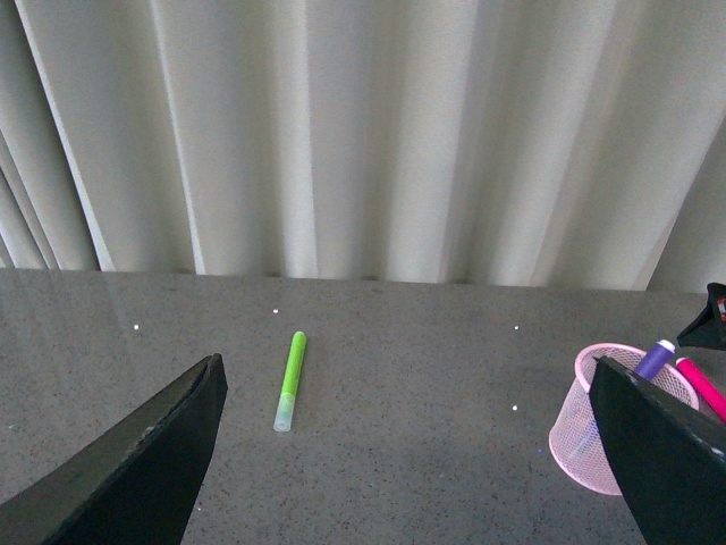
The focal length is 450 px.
Looking through the camera, the spot at pixel (229,451) is about 405mm away.
The spot at pixel (469,256) appears at a camera distance of 693mm.
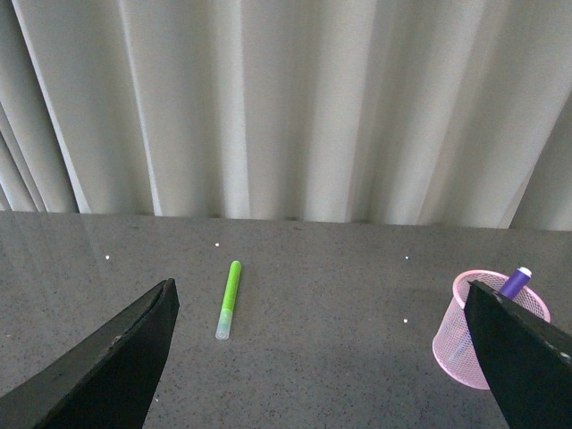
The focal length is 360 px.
Looking through the camera, the spot at pixel (356,388) is about 381mm away.
The spot at pixel (423,394) appears at a camera distance of 378mm.
